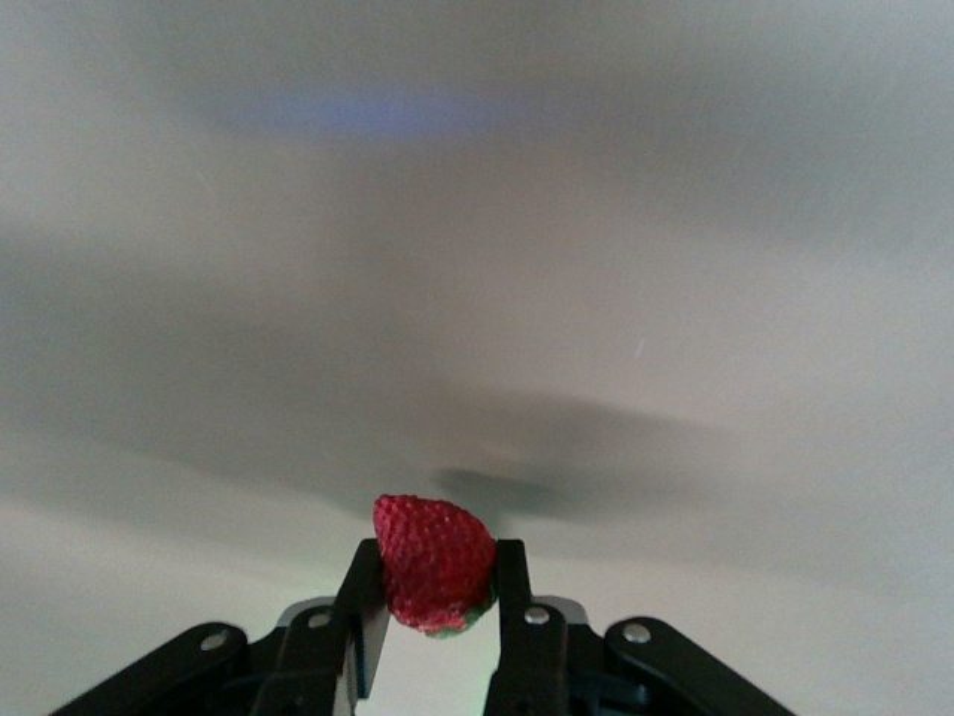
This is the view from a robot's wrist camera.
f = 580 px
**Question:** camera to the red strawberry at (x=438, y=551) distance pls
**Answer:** I'd say 13.6 centimeters.

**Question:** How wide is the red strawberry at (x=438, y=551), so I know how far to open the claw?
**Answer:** Around 2.6 centimeters, I'd say.

